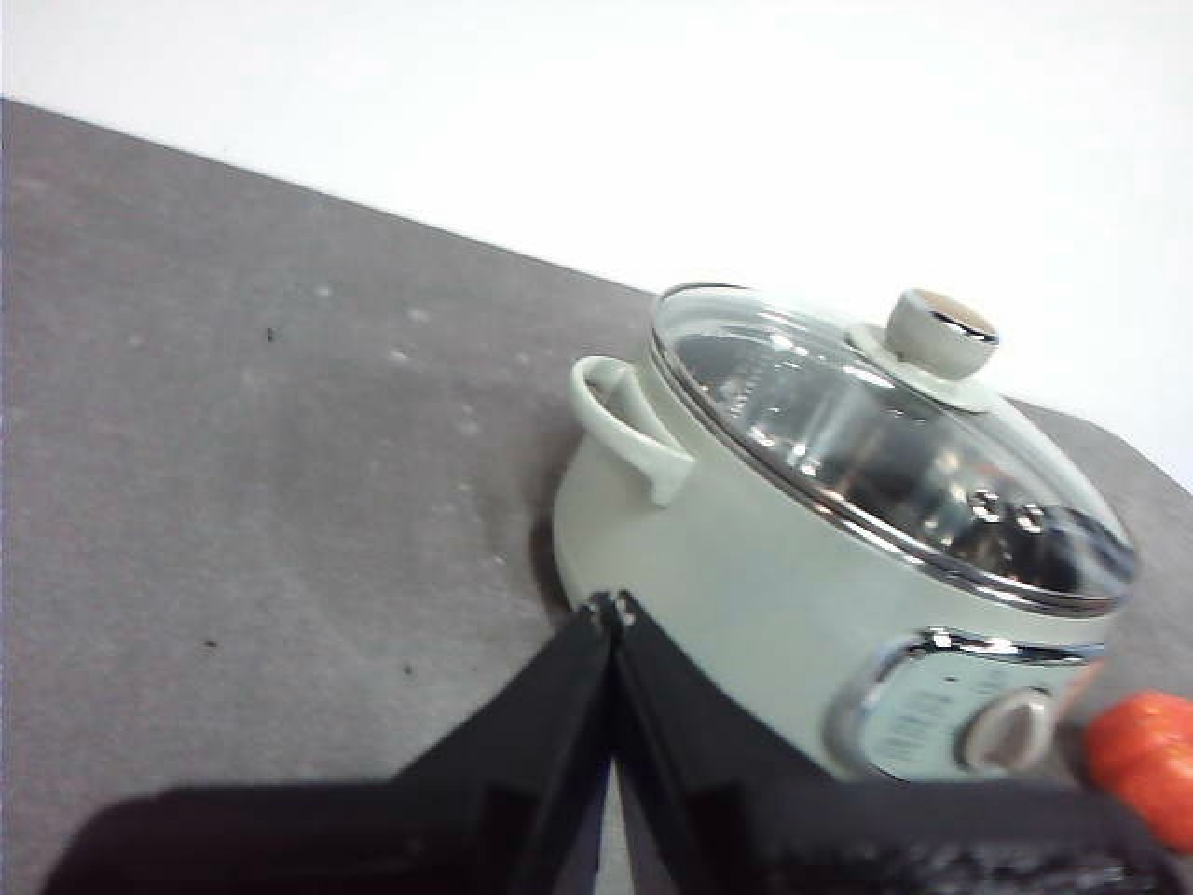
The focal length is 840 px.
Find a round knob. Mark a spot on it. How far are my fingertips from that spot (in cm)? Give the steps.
Where the fingertips would meet: pixel (609, 619), depth ≈ 13.3 cm
Round knob: pixel (1009, 737), depth ≈ 31.4 cm
Ahead = object depth − fingertip depth = 31.4 − 13.3 = 18.1 cm
Right of the fingertips ≈ 14.7 cm
Down from the fingertips ≈ 8.0 cm
Distance = √(ahead² + right² + down²) = √(18.1² + 14.7² + 8.0²) = 24.7 cm
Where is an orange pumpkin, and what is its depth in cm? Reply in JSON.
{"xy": [1141, 741], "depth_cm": 43.3}
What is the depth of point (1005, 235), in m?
0.94
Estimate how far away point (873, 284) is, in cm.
94.3
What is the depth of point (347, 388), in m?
0.49
